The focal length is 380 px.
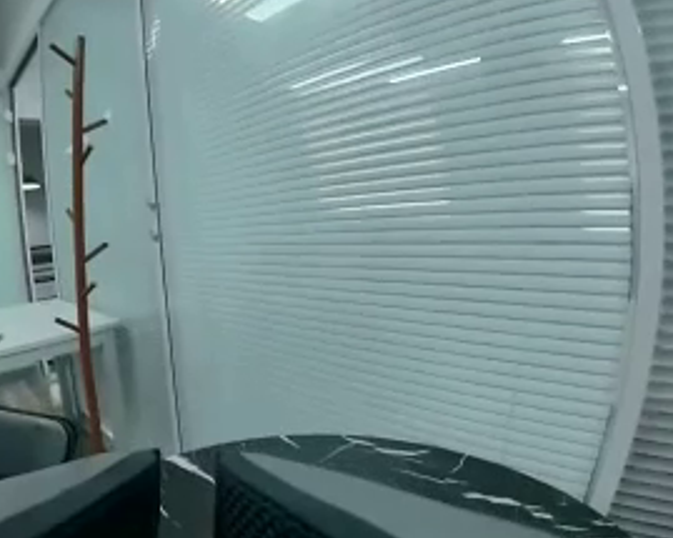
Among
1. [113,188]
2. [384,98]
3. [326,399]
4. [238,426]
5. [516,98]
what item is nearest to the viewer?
[516,98]

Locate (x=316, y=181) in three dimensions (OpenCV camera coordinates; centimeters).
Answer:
(-3.7, -18.1, 79.1)

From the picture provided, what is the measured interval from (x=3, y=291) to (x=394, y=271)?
319.3 centimetres

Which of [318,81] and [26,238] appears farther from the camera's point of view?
[26,238]

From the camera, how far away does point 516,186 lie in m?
0.596

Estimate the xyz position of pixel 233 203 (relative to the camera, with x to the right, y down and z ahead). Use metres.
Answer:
(-0.252, -0.167, 0.928)

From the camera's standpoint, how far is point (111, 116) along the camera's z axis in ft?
4.009

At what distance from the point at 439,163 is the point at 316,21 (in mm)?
394

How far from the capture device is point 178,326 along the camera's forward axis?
3.716ft

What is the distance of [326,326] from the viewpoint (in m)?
0.823

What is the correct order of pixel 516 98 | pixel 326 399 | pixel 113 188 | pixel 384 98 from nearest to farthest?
pixel 516 98 < pixel 384 98 < pixel 326 399 < pixel 113 188

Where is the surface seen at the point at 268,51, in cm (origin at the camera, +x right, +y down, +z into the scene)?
(-12.8, -50.1, 80.0)

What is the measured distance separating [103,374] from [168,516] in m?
1.403

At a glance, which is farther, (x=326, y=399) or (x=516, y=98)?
(x=326, y=399)

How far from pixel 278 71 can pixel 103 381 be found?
63.44 inches

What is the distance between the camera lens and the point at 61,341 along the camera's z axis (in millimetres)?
1142

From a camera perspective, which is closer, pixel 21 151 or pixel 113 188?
pixel 113 188

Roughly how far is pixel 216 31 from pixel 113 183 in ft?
2.451

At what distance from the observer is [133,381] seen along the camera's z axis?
1375mm

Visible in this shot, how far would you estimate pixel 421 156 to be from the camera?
2.196 ft

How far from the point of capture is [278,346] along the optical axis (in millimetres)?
902

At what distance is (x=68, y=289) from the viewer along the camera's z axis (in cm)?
176.2

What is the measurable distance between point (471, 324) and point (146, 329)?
1.098 meters
